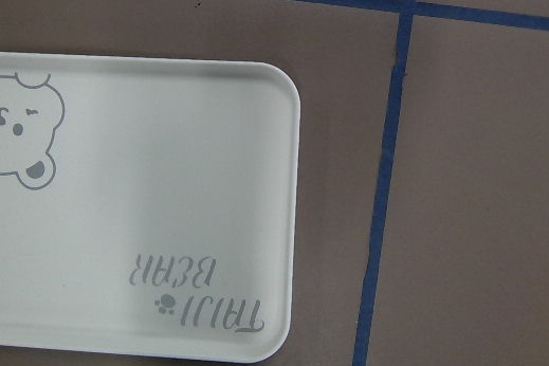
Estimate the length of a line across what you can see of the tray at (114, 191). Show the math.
Actual size ~ 22.6 cm
Opposite edges: (104, 351), (117, 57)
Size in pixels = sqrt((117 - 104)**2 + (351 - 57)**2) = 294 px
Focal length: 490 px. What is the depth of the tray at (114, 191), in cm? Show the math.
Depth = focal length * actual size / size in pixels = 490 * 22.6 / 294 = 37.7 cm
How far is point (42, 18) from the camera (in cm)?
38.5
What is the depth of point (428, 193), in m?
0.370
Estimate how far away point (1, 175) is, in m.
0.383
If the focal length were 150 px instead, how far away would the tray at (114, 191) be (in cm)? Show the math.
Depth = focal length * actual size / size in pixels = 150 * 22.6 / 294 = 11.5 cm
